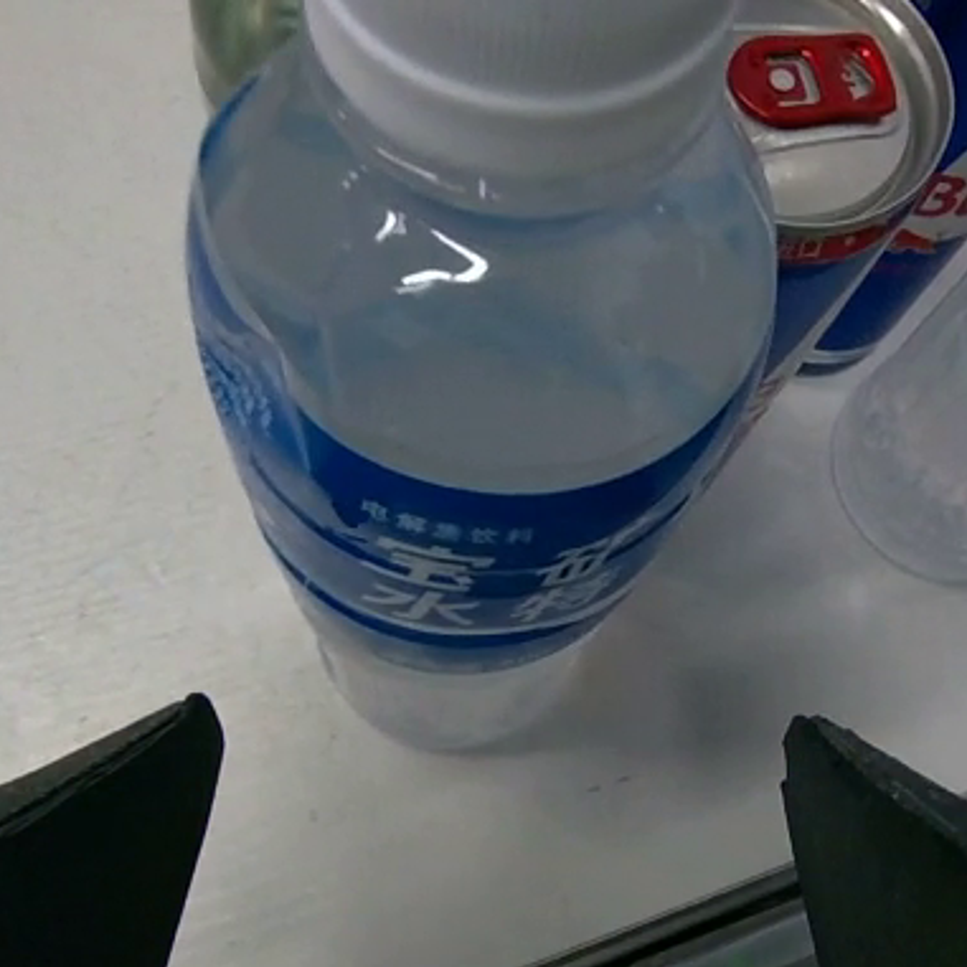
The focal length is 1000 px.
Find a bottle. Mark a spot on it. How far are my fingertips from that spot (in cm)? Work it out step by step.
Where the fingertips would meet: pixel (497, 733), depth ≈ 14.9 cm
Bottle: pixel (480, 227), depth ≈ 8.2 cm
Ahead = object depth − fingertip depth = 8.2 − 14.9 = -6.7 cm
Right of the fingertips ≈ 0.1 cm
Down from the fingertips ≈ -5.0 cm
Total distance = √(ahead² + right² + down²) = √((-6.7)² + 0.1² + (-5.0)²) = 8.4 cm
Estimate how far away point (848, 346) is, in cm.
27.0
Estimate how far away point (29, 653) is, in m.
0.239
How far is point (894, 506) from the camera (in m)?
0.255
